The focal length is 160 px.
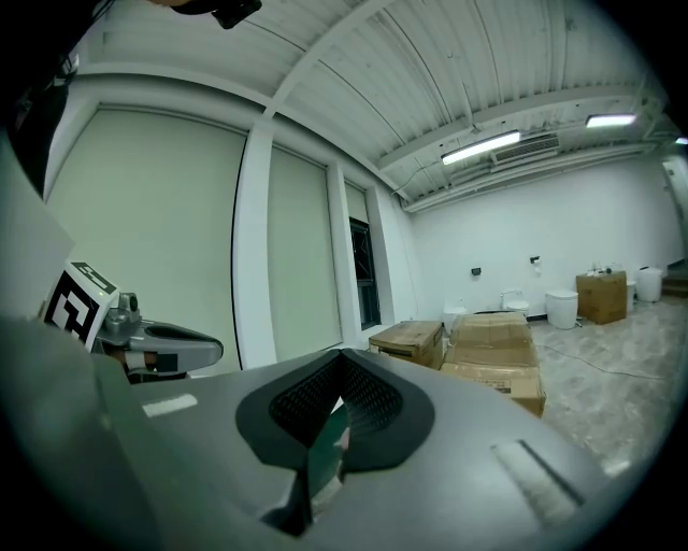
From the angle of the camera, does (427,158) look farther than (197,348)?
Yes

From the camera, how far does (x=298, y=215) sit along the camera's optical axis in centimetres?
153.0

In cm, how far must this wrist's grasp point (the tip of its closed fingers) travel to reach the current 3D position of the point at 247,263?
107.3

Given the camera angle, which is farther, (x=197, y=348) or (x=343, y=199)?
(x=343, y=199)

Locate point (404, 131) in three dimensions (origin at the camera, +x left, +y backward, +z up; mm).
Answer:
(-849, -1619, 1877)

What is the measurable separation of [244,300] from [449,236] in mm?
3414

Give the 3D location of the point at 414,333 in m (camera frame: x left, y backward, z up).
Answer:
(-0.672, -1.341, -0.501)

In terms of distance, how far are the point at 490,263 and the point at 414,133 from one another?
7.916 ft

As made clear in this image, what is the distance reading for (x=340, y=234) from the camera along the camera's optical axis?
1.720 metres

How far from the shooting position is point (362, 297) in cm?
228.1

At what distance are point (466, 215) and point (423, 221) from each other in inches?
34.20

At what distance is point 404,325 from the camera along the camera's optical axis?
162.3cm

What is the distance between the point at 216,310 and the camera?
955 millimetres

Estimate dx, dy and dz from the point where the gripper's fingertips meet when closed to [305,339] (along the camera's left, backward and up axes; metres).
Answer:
(0.287, -1.273, -0.500)

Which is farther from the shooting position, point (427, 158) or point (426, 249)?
point (426, 249)

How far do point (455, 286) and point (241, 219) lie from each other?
3358 millimetres

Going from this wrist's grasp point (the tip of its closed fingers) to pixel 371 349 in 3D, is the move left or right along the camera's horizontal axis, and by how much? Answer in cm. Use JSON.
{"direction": "right", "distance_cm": 28.3}

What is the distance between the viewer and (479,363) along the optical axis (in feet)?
2.329

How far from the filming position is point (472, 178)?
2129 mm

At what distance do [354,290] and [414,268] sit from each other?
178.6 cm

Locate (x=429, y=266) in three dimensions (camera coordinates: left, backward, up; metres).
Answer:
(-1.814, -3.032, 0.213)

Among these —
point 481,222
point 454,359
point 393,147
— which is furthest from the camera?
point 481,222

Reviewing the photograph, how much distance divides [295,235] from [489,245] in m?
3.162

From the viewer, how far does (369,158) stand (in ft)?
6.769

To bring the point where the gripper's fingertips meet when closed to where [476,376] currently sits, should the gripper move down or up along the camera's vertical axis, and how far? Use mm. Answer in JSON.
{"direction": "down", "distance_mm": 460}

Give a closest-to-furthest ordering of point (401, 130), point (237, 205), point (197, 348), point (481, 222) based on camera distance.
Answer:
point (197, 348), point (237, 205), point (401, 130), point (481, 222)

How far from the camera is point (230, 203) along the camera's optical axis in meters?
1.097
